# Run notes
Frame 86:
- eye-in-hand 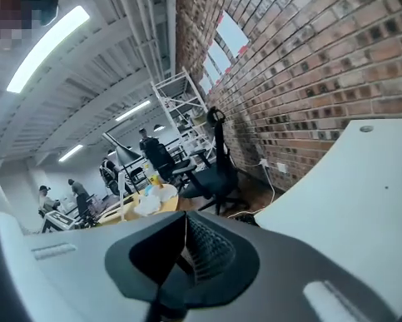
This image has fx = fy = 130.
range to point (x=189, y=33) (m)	1.04
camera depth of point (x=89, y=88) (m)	2.00
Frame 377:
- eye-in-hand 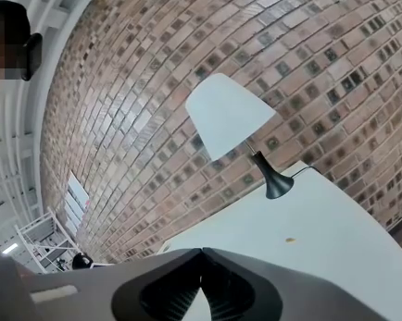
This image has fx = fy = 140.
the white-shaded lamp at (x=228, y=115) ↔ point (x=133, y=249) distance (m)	1.17
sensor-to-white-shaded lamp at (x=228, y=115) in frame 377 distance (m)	0.31
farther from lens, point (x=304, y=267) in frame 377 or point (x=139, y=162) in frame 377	point (x=139, y=162) in frame 377
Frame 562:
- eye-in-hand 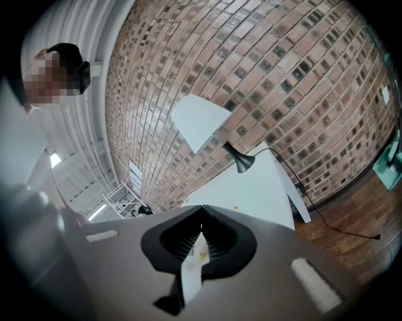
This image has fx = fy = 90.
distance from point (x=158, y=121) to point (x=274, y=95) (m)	0.70
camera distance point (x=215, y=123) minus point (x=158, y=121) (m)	-0.33
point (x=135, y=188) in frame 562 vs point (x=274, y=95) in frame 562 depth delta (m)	1.52
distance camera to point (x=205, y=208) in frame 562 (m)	0.10
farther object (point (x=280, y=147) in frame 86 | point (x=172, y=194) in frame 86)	point (x=280, y=147) in frame 86
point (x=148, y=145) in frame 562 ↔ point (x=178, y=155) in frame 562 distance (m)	0.33
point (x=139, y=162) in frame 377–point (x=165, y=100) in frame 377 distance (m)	0.32
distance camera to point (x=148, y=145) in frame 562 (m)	0.79
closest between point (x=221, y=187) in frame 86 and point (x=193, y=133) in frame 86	point (x=221, y=187) in frame 86
